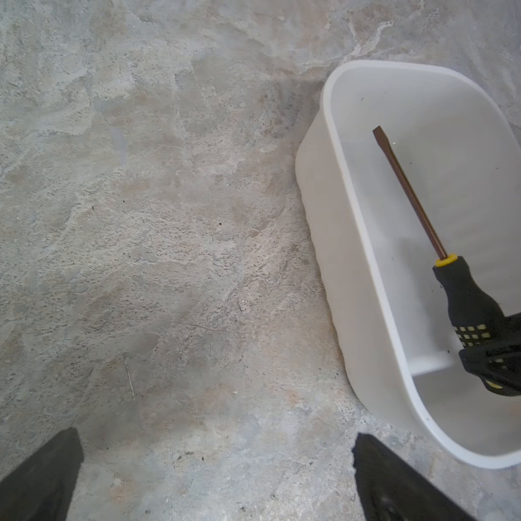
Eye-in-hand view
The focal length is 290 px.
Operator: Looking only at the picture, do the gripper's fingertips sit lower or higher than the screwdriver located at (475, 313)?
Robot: Lower.
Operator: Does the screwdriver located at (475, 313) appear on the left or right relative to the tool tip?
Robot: Right.
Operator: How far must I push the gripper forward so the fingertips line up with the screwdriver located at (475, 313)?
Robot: 4.2 inches.
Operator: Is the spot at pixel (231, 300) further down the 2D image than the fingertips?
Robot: No.
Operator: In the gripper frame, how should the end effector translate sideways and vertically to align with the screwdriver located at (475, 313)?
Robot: Right: 7.0 inches; down: 1.4 inches.
